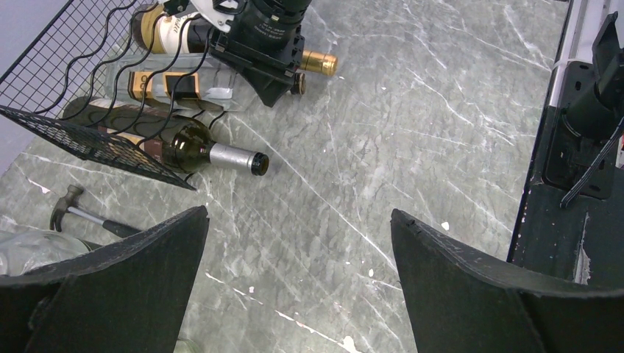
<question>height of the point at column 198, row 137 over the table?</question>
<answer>61 mm</answer>
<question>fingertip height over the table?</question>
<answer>246 mm</answer>
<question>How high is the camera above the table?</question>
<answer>388 mm</answer>
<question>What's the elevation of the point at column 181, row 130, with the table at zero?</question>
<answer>70 mm</answer>
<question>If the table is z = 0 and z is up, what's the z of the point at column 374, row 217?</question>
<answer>0 mm</answer>
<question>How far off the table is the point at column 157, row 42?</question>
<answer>61 mm</answer>
